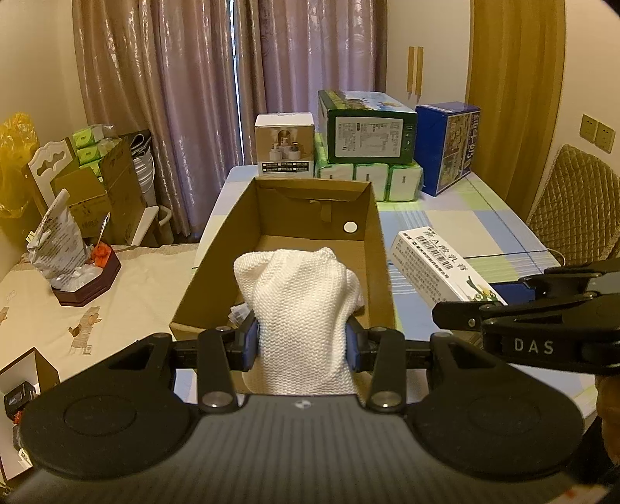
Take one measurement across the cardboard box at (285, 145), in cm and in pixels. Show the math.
Physical size ≈ 13.1 cm
Edge pixels: (256, 145), (313, 145)
Apparent size = 313 - 256 = 57 px
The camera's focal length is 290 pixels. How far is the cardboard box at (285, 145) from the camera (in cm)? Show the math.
Distance = focal length × physical size / apparent size = 290 × 13.1 / 57 = 66.6 cm
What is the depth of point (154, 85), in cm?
127.5
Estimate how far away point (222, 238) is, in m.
0.382
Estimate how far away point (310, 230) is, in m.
0.562
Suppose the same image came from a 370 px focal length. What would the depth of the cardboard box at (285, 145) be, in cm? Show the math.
Distance = focal length × physical size / apparent size = 370 × 13.1 / 57 = 85.0 cm
